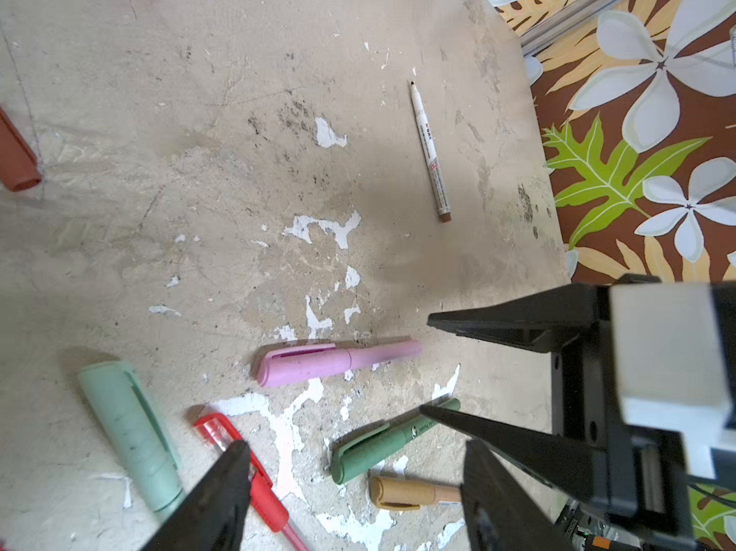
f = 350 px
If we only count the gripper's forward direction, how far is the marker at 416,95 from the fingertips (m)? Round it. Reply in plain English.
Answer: Along the tool axis, the marker at 416,95 sits beyond the tool tip by 0.30 m.
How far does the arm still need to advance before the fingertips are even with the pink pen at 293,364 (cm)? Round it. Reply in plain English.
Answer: Along the tool axis, the pink pen at 293,364 sits beyond the tool tip by 8 cm.
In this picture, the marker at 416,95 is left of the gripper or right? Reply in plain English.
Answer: The marker at 416,95 lies to the gripper's right.
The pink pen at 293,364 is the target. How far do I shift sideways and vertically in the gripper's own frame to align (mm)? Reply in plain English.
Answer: Aligning the claw with the pink pen at 293,364 in the gripper's frame takes 34 mm left and 39 mm down.
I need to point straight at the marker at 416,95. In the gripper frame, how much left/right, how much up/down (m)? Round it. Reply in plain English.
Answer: To center the marker at 416,95 on the tool axis, the gripper moves 0.06 m right and 0.08 m up.
